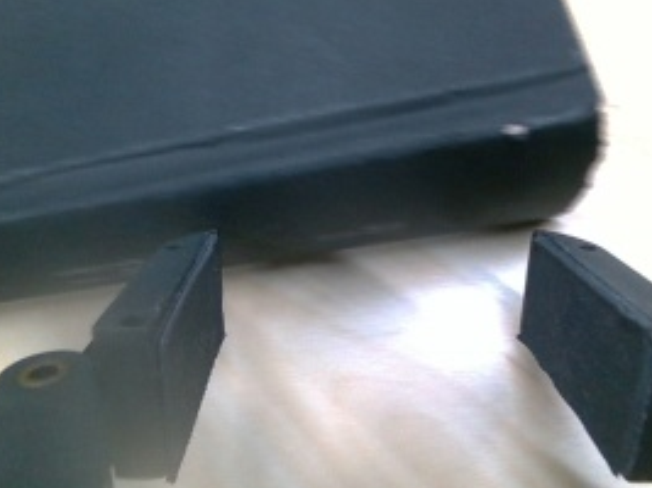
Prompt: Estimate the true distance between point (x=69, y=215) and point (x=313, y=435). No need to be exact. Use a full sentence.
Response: The distance separating point (x=69, y=215) and point (x=313, y=435) is roughly 3 inches.

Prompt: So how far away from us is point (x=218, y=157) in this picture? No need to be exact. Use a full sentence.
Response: The distance from the camera to point (x=218, y=157) is 4 inches.

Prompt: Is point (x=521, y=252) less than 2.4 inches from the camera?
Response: Nope

